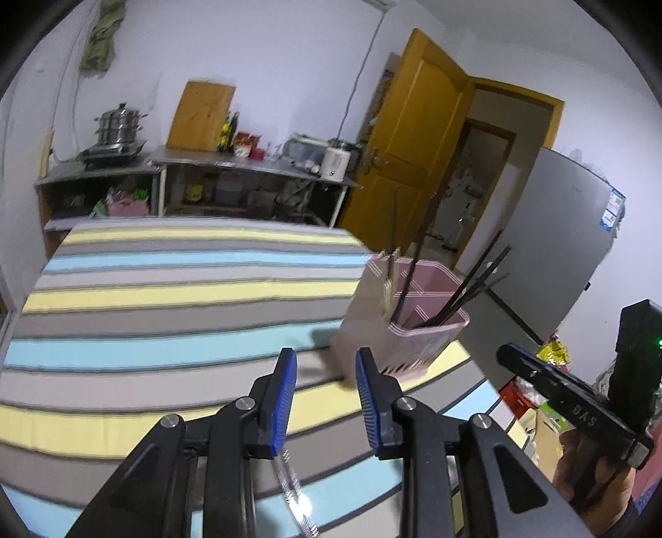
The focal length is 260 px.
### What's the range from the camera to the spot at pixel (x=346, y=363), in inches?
It's roughly 12.6 inches from the lens.

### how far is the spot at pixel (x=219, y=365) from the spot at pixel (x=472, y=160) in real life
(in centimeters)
About 414.0 centimeters.

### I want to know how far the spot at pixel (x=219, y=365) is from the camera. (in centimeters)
Close to 26.7 centimeters.

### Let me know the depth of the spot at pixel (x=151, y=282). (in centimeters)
About 32.7 centimeters from the camera.

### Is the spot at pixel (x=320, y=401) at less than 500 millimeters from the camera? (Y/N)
Y

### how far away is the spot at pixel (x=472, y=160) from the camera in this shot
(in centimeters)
About 303.5 centimeters.

